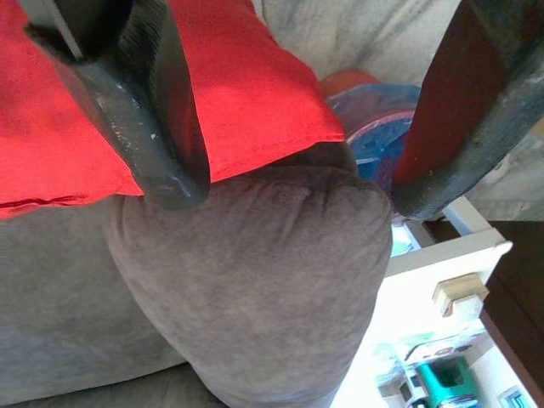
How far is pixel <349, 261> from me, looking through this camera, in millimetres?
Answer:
About 275 mm.
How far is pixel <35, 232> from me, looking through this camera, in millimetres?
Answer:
About 362 mm.
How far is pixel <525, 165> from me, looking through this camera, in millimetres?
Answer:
About 1122 mm.
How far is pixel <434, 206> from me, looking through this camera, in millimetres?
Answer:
About 89 mm.
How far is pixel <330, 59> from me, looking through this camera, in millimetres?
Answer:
About 735 mm.
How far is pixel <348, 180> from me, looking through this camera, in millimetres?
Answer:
About 278 mm.
